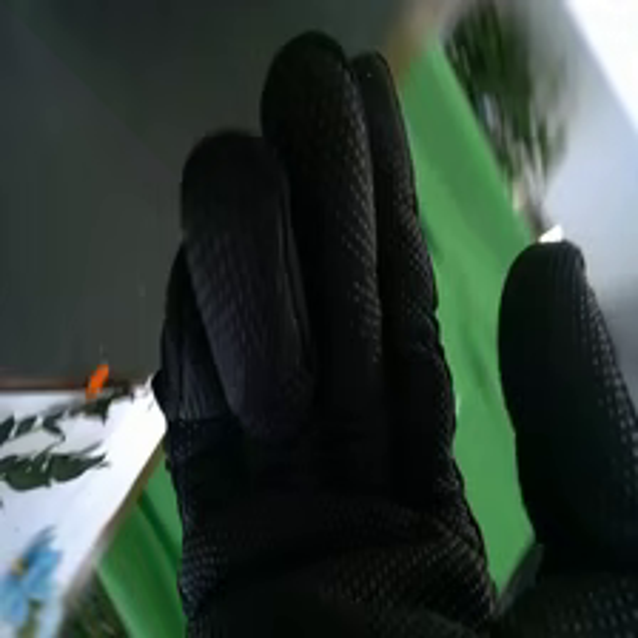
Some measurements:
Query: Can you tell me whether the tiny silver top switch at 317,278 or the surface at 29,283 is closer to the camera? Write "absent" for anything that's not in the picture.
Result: absent
Query: Taking depth into account, what's the distance between the surface at 451,328 and the leaves at 55,468? Give it in centimetres. Write "absent" for anything that's not in the picture.
Result: 136.3
